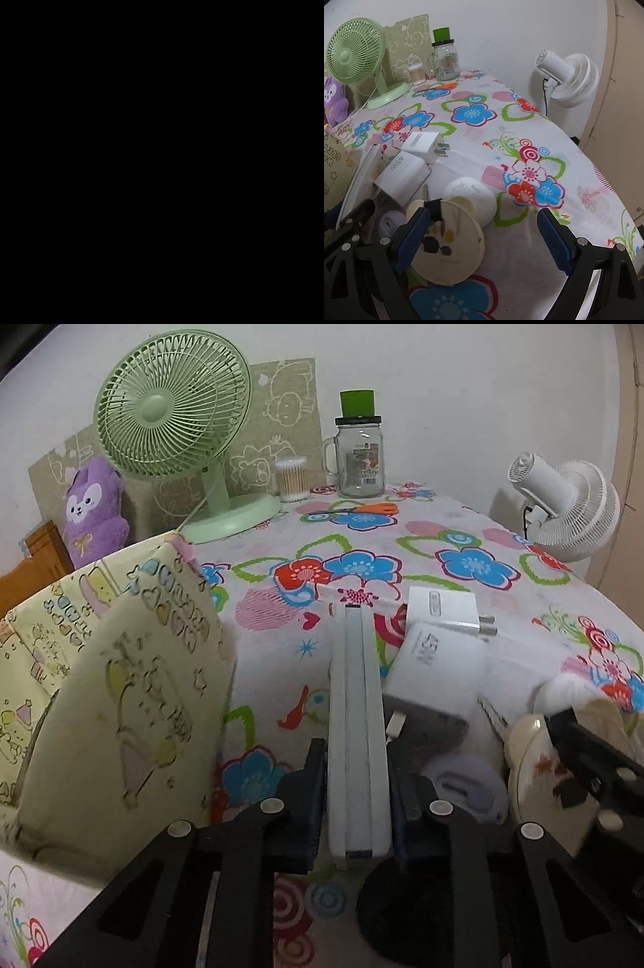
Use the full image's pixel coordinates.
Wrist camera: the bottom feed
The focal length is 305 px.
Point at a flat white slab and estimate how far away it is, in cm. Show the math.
Position in the image: (356, 700)
Edge pixels: (327, 736), (385, 734)
Size in the image = √((385 − 327)² + (736 − 734)²) = 58 px
Real size ≈ 2.0 cm
Depth = focal length × real size / size in the image = 305 × 2.0 / 58 = 10.5 cm
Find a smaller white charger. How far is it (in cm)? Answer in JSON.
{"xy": [443, 614], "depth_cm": 17.7}
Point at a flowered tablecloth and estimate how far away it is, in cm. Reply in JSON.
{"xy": [269, 641], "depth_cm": 20.7}
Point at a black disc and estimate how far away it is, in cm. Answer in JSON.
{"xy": [399, 908], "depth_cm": 8.8}
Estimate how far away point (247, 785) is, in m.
0.137
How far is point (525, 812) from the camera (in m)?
0.106
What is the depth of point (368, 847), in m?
0.078
